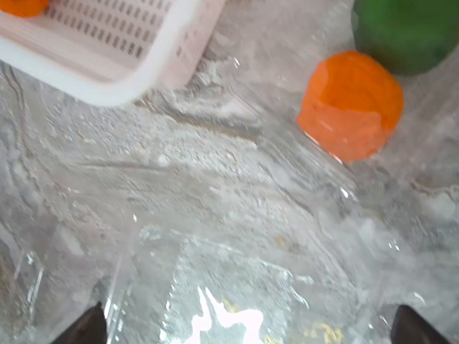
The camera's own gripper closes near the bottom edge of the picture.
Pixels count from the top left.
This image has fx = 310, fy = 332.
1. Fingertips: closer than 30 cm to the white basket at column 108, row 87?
Yes
